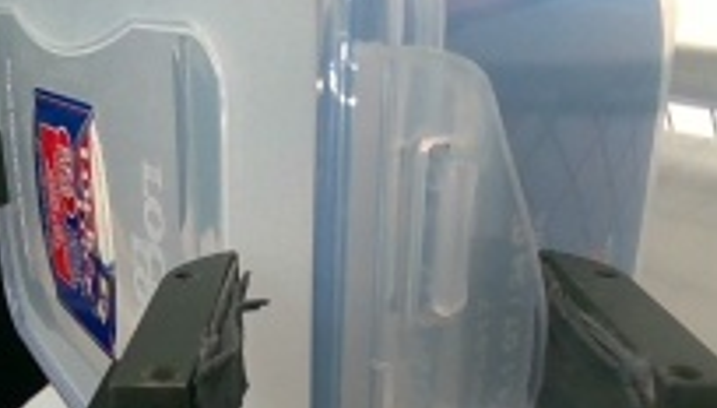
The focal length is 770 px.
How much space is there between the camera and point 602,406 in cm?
8.0

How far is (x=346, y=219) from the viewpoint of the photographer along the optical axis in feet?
0.283

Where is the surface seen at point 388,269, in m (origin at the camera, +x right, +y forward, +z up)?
(0.003, 0.089, -0.008)

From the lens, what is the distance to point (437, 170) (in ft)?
0.294

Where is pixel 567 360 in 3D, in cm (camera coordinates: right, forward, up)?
(2.4, 9.0, -1.8)

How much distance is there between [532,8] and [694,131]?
13.19 inches

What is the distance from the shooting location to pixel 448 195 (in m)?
0.091

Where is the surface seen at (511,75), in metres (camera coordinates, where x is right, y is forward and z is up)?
(0.019, 0.100, 0.016)

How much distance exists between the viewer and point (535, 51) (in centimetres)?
10.2

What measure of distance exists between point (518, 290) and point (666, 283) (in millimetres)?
270

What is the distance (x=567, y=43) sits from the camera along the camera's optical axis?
0.106 meters

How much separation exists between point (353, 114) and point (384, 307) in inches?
0.90

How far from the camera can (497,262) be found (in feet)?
0.317

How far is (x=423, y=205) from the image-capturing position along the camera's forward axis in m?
0.090

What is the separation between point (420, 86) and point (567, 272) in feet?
0.096

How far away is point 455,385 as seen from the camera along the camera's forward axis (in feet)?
0.315
